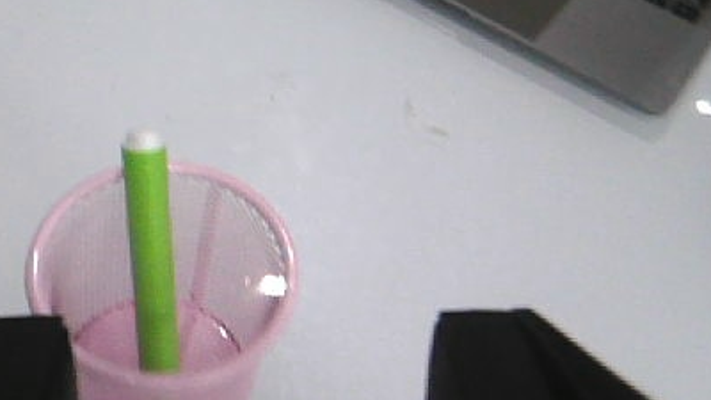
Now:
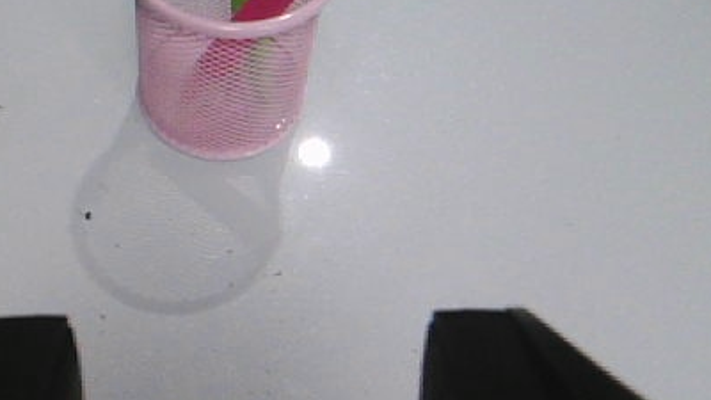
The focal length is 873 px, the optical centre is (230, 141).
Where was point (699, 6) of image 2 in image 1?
[698, 284]
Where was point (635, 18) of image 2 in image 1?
[629, 300]
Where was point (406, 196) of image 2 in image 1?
out of view
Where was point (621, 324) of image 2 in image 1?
out of view
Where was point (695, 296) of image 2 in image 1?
out of view
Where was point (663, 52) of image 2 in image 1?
[663, 344]
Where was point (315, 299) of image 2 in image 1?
out of view
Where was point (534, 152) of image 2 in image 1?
out of view
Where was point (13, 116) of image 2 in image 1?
out of view
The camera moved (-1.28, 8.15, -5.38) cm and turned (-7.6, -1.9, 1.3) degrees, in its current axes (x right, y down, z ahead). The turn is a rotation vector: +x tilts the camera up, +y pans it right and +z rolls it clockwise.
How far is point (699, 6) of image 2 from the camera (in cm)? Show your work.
Same point in image 1: (698, 284)
Lens distortion: small
Without the rotation = (698, 284) rotated by (7.6, 1.9, -1.3) degrees = (732, 157)
Parallax in y = 157 - 6 = 151 px
Pixels from centre = 157 - 141 = 16 px
Depth = (focal length * move down - pixels from centre * move ahead) / parallax = (873 * 8.15 - 16 * (-5.38)) / 151 = (7114.95 - (-86.08)) / 151 = 7201.03 / 151 = 47.7 cm
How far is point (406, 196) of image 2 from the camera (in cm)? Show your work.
Same point in image 1: out of view, so can't triangulate
Estimated depth ~ 40.7 cm
